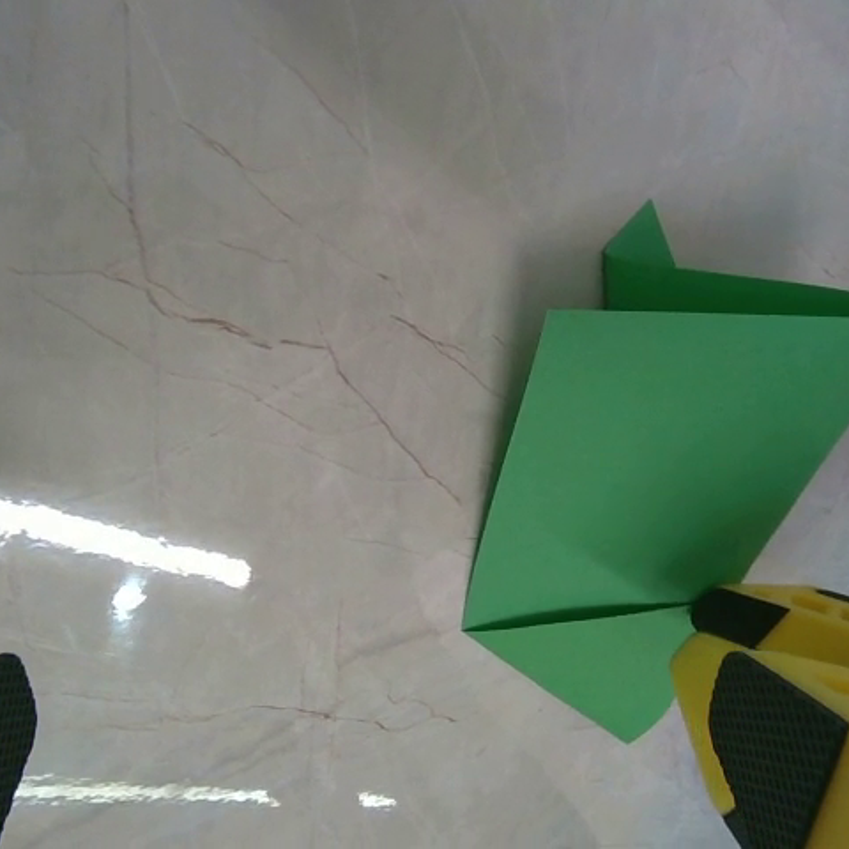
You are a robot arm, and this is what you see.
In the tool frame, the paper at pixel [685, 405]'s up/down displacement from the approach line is 4 mm up.
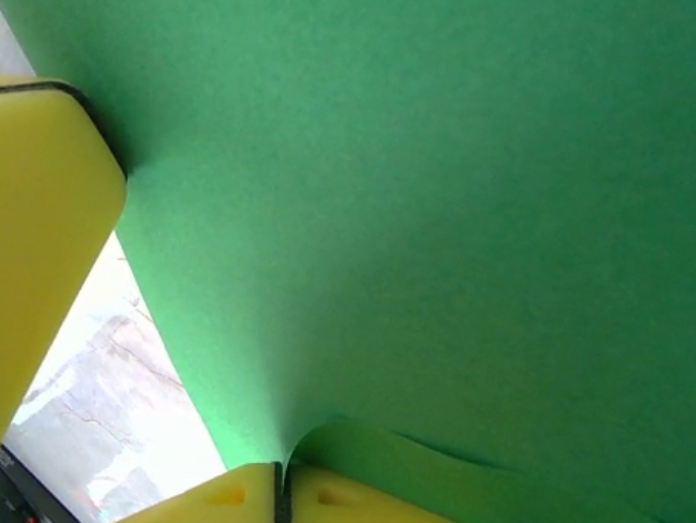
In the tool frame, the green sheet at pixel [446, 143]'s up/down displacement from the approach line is 61 mm up.
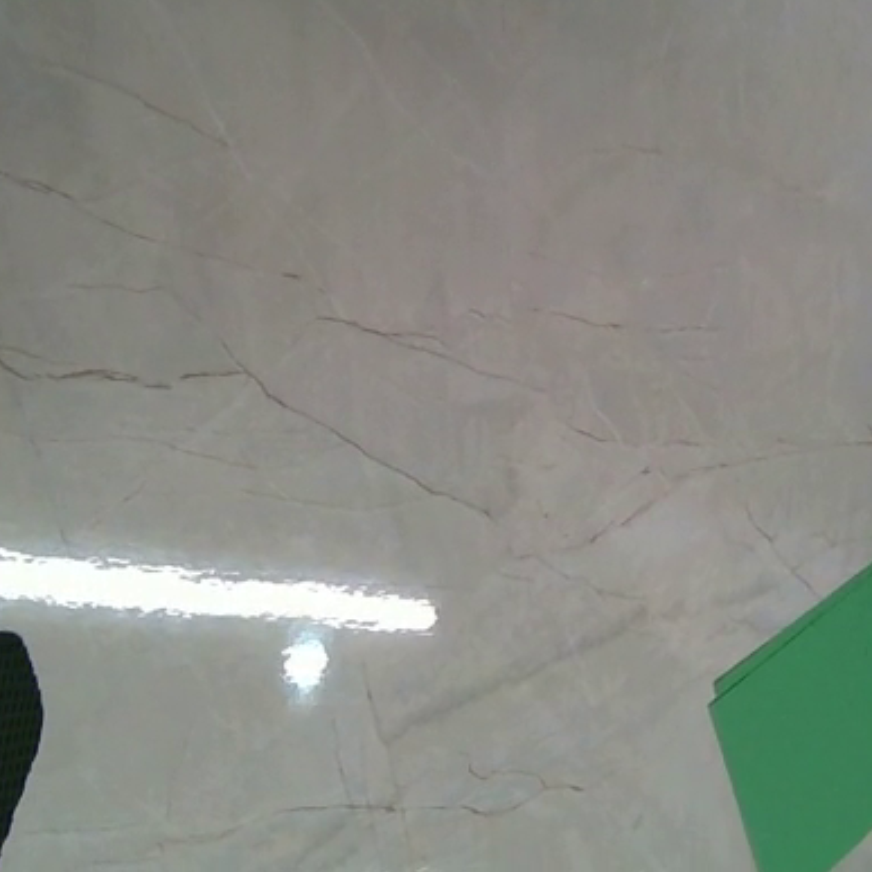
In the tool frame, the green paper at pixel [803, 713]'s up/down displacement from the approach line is 129 mm down.
